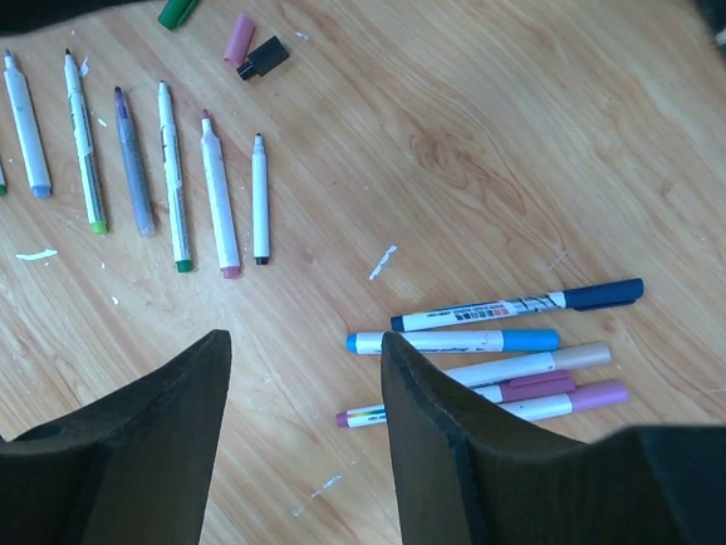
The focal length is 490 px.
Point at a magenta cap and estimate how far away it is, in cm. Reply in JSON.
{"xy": [244, 26], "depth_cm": 31.4}
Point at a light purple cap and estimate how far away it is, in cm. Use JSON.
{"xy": [564, 384], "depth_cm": 27.6}
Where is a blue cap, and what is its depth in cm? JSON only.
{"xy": [531, 340], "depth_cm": 27.9}
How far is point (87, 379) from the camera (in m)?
0.34
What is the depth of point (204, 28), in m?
0.33
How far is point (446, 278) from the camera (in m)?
0.30
